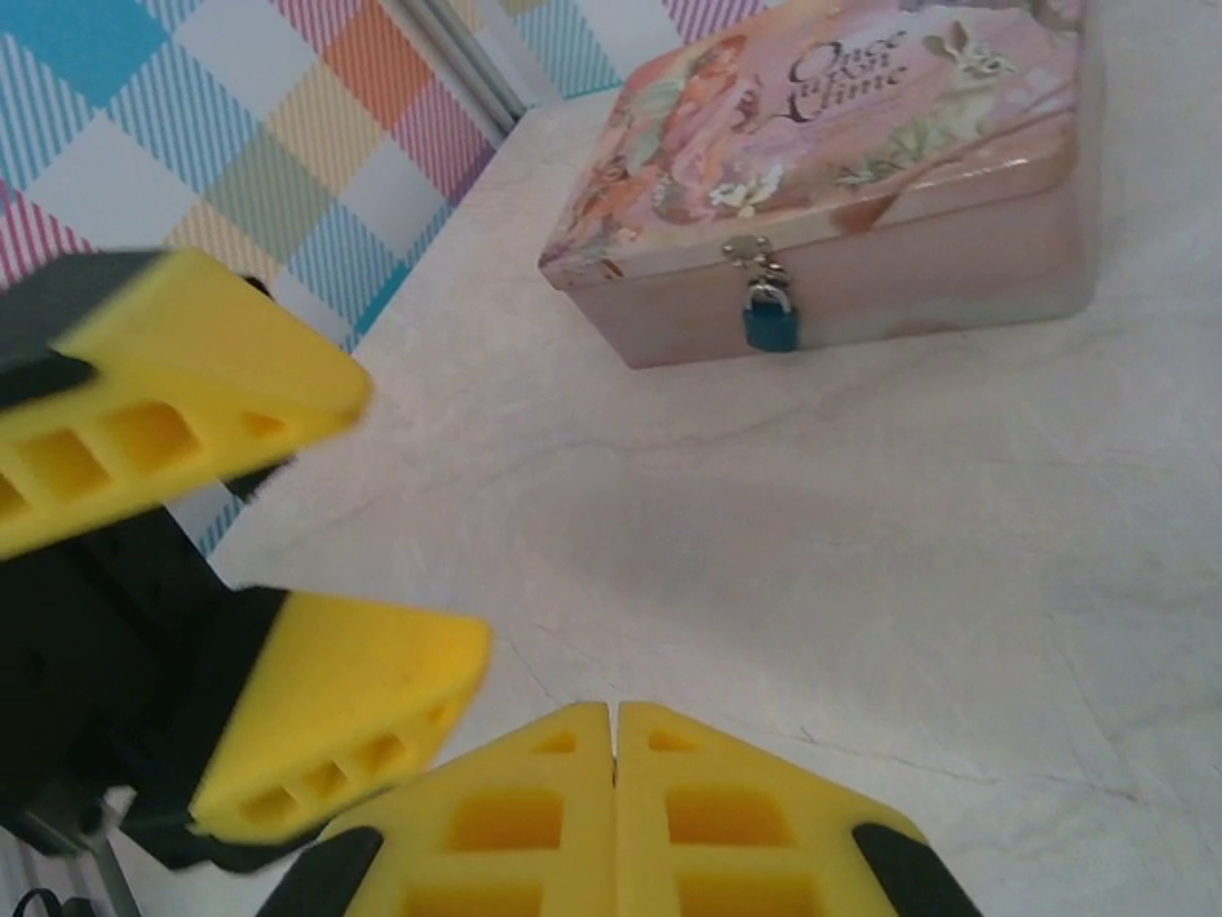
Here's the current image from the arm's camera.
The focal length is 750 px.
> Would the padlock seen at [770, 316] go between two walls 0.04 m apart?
Yes.
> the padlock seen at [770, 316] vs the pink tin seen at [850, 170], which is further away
Between the padlock seen at [770, 316] and the pink tin seen at [850, 170], the object deeper in the scene is the padlock.
